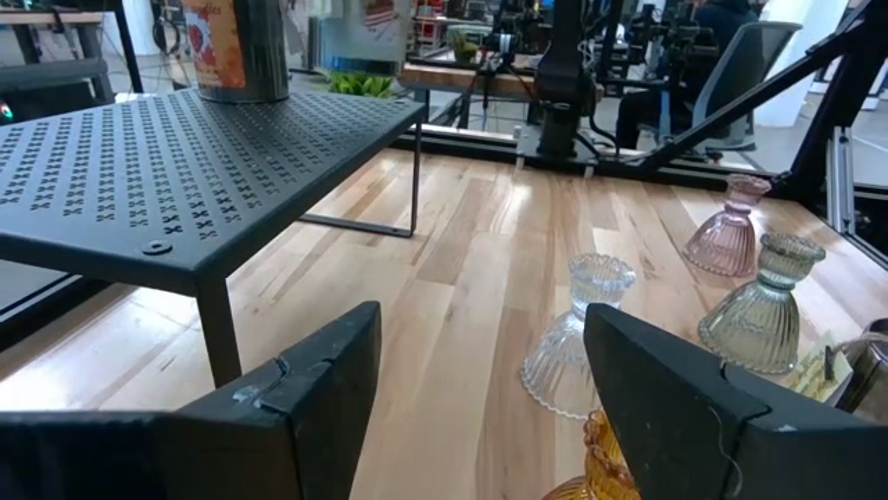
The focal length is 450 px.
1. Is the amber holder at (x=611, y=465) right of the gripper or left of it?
right
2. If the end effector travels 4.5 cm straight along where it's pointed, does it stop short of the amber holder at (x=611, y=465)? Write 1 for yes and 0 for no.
0
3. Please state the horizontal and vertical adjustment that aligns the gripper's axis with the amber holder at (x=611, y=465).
right by 4.7 cm, down by 6.8 cm
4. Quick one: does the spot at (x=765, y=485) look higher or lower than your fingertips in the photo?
lower
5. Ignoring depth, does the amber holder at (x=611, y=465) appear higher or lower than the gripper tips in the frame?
lower
